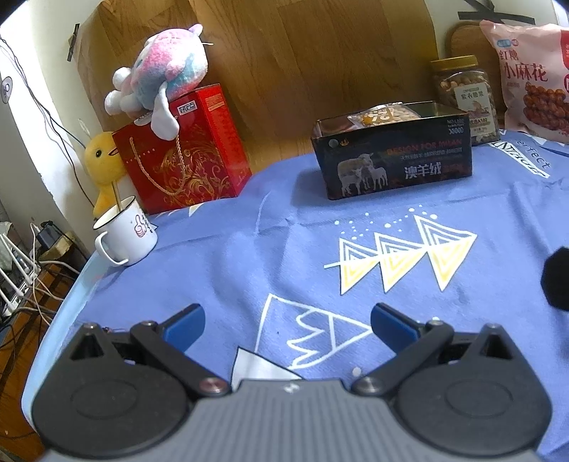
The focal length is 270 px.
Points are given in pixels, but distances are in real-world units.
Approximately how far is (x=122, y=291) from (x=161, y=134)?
27.3 centimetres

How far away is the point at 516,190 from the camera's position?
211 millimetres

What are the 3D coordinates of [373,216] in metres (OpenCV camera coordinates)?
(0.086, -0.029, 0.267)

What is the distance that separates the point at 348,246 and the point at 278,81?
1.198 ft

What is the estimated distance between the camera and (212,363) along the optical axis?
194 mm

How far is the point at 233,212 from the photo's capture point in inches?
14.87

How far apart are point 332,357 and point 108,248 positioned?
371mm

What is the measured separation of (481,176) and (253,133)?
0.42 m

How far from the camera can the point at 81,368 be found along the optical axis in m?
0.05

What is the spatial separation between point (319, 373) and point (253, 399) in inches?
4.82

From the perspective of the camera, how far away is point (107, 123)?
516mm

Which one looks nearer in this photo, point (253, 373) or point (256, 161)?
point (253, 373)

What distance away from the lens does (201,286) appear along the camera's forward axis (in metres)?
0.27

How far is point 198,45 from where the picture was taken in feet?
1.17

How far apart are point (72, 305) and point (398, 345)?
0.50m

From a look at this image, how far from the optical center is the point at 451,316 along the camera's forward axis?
0.506ft

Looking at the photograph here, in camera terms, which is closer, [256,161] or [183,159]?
[183,159]

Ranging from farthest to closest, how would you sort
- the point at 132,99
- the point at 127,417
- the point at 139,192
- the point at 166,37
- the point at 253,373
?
the point at 139,192 > the point at 132,99 > the point at 166,37 > the point at 253,373 > the point at 127,417

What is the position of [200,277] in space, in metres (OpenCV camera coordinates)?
(-0.103, 0.037, 0.287)

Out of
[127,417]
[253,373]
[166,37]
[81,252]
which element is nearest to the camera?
[127,417]

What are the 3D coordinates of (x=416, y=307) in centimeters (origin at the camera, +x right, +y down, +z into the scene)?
(9.0, 4.5, 17.2)

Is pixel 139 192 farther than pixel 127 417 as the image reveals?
Yes

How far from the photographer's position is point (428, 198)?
26.0cm
